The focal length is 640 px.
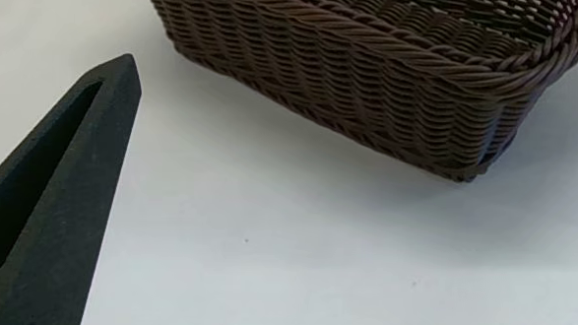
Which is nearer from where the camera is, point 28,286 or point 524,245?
point 28,286

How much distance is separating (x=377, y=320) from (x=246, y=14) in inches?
6.83

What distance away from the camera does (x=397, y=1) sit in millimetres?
462

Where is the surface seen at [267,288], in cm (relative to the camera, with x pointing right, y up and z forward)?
(-1.0, -5.9, 31.1)

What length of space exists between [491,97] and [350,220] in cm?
10.2

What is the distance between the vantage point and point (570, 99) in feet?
1.27

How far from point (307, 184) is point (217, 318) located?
0.296 ft

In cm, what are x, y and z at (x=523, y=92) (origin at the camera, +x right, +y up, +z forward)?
(10.3, 3.1, 27.2)

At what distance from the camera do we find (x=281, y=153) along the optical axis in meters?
0.37

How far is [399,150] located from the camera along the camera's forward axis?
35.2 centimetres

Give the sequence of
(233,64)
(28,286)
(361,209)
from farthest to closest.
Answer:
(233,64), (361,209), (28,286)

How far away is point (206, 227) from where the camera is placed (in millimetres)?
339

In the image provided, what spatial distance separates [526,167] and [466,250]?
0.230 feet

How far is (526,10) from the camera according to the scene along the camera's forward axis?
0.41 meters

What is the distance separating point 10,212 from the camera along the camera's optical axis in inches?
3.60

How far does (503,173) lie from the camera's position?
349 mm

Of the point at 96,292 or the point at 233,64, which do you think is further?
the point at 233,64

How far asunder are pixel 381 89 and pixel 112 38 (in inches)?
9.31

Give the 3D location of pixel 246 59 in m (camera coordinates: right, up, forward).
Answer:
(-0.025, 0.063, 0.384)

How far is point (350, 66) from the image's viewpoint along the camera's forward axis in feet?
1.06

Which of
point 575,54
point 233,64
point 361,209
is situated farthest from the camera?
point 233,64

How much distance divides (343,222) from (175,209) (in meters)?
0.09

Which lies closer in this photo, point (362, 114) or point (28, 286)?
point (28, 286)
